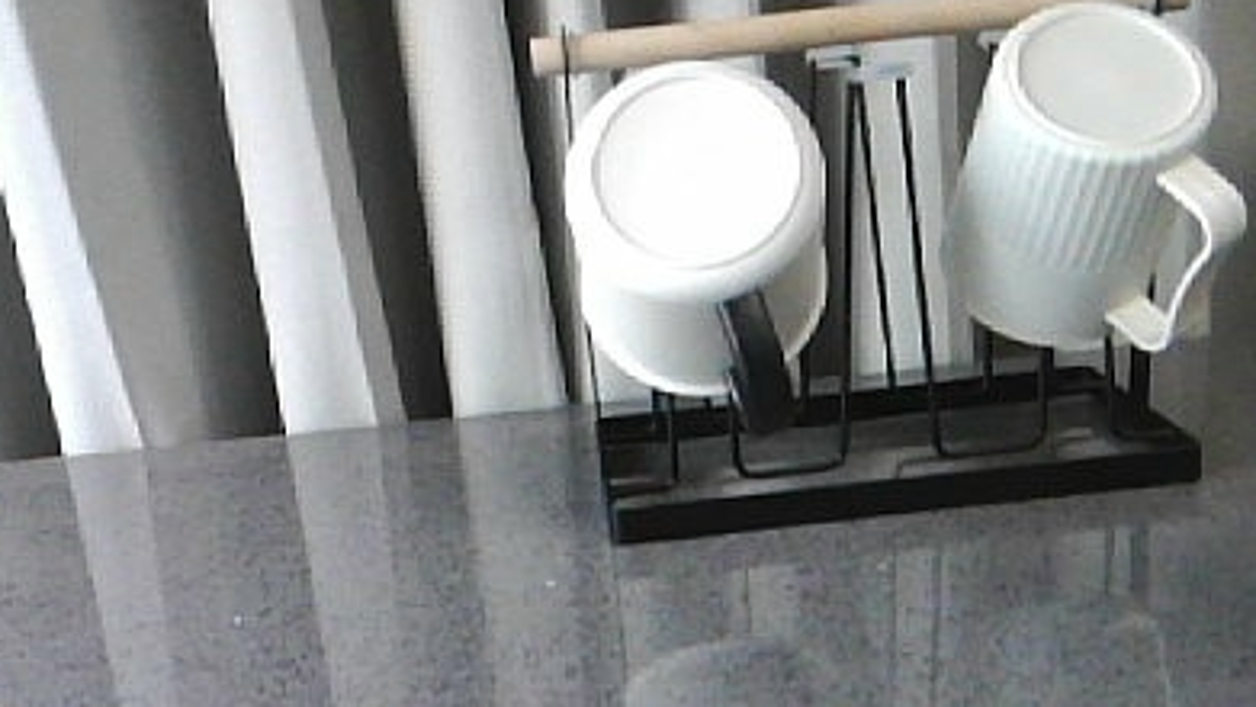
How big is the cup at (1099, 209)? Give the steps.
Physical span ≈ 11.8 cm
Edge pixels: (1060, 345), (1155, 18)
Apparent span = √((1155 − 1060)² + (345 − 18)²) = 341 px
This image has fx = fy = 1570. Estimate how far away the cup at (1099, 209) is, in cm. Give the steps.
Distance = focal length × physical span / apparent span = 1570 × 11.8 / 341 = 54.3 cm
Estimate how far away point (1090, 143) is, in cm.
52.2
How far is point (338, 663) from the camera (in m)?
0.505
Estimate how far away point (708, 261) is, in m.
0.507
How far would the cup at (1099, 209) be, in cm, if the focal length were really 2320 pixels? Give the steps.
Distance = focal length × physical span / apparent span = 2320 × 11.8 / 341 = 80.3 cm
